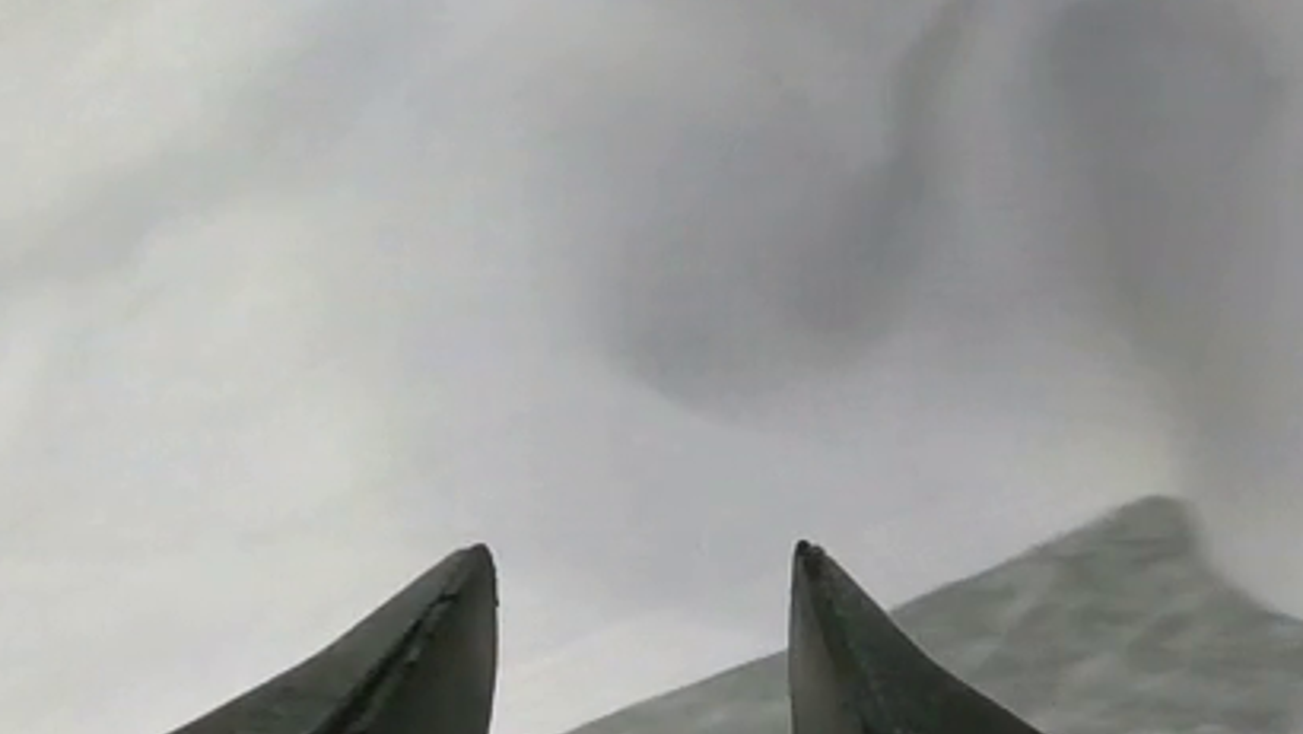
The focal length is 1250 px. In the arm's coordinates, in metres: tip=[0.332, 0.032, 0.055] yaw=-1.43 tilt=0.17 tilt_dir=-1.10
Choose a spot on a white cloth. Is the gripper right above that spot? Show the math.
White cloth: at (265, 135)
Going straight down, the gripper lands at: (598, 328)
Gap right in the picture ≈ -0.037 m
Gap up in the picture ≈ 0.038 m
Picture right, in the arm's axes = (cos(yaw), sin(yaw)) = (cos(-1.43), sin(-1.43)) = (0.140, -0.990)
Picture up, in the arm's axes = (-sin(yaw), cos(yaw)) = (0.990, 0.140)
Move = gap right · picture right + gap up · picture up = -0.037 · (0.140, -0.990) + 0.038 · (0.990, 0.140) = (0.032, 0.042) m
Goal = tip + move = (0.332, 0.032) + (0.032, 0.042) = (0.364, 0.074) m
Length of the move = √(0.032² + 0.042²) = 0.053 m
Lined up (within 0.02 m)? 0.053 ≥ 0.02, so no
